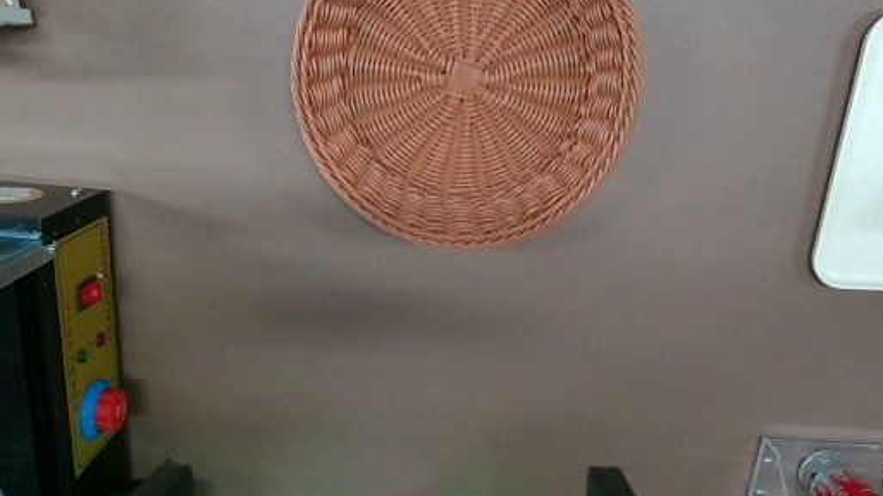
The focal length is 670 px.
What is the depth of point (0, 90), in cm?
61.5
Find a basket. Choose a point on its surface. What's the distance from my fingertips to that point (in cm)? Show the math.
Where the fingertips would meet: at (395, 477), depth ≈ 16.3 cm
Basket: at (465, 55), depth ≈ 59.2 cm
Forward = object depth - fingertip depth = 59.2 - 16.3 = 42.9 cm
Right of the fingertips ≈ 3.0 cm
Down from the fingertips ≈ -23.7 cm
Straight-line distance = √(forward² + right² + down²) = √(42.9² + 3.0² + (-23.7)²) = 49.1 cm
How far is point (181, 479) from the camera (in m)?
0.144
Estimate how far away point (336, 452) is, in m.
0.737
